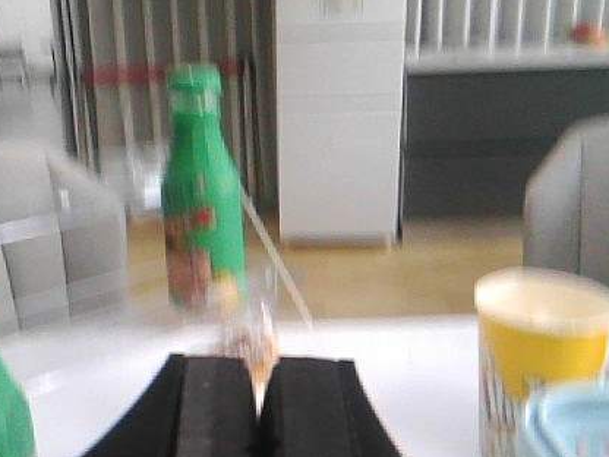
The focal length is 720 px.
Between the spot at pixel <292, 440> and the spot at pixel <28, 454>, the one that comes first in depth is the spot at pixel <292, 440>.
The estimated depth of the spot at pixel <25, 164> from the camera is 160.4 cm.
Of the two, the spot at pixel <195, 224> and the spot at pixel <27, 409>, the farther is the spot at pixel <195, 224>.
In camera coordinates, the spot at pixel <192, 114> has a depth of 51.5 cm.
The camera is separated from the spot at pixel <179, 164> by 53.5 cm.
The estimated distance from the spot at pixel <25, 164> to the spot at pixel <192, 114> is 122.2 cm.
